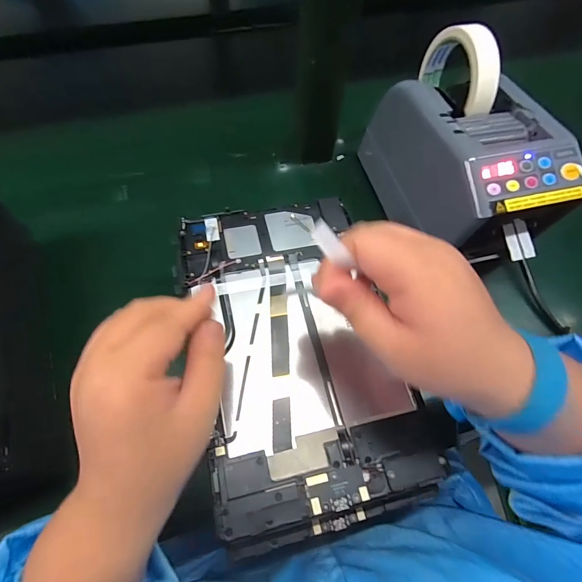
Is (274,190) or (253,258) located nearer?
(253,258)

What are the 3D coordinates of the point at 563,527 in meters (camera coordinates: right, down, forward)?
(0.174, 0.151, 0.223)

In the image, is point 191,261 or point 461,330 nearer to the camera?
point 461,330

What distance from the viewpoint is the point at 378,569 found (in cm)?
22.2

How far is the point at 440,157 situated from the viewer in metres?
0.31

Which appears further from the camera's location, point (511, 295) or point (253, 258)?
point (511, 295)

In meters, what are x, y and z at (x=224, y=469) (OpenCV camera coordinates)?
(-0.041, 0.110, 0.216)

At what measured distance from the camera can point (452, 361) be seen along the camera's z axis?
0.17 m

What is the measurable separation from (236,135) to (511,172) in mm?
325

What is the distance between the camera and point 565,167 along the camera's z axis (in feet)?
0.96

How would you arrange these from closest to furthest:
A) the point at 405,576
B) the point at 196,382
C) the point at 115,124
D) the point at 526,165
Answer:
the point at 196,382 < the point at 405,576 < the point at 526,165 < the point at 115,124

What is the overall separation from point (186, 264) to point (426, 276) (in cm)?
19.3

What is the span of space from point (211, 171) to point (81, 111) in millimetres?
269

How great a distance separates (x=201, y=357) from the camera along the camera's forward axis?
0.19 m

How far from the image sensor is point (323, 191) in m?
0.43

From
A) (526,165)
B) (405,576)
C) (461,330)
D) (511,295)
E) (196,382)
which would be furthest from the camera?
(511,295)

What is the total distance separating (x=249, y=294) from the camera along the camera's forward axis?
279 mm

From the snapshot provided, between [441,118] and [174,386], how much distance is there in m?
0.30

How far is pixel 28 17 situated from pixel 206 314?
1.06 meters

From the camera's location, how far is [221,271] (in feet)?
0.93

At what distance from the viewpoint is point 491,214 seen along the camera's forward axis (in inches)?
10.87

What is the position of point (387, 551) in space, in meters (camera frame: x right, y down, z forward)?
(0.066, 0.179, 0.239)

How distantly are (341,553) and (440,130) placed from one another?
341mm
